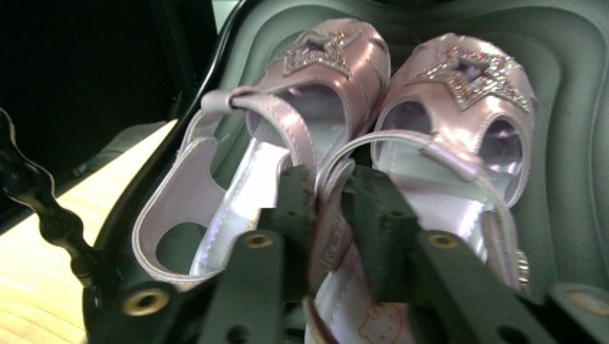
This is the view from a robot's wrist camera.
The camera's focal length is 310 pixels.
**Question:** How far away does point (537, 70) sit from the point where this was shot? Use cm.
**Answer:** It's roughly 17.0cm from the lens.

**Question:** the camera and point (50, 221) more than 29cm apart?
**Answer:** No

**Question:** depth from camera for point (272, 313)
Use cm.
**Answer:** Maybe 5.3cm.

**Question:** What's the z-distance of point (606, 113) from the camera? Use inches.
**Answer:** I'd estimate 5.9in.

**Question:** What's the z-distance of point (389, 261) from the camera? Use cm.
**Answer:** Approximately 7.9cm.

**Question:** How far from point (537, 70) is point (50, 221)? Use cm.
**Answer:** 26.0cm

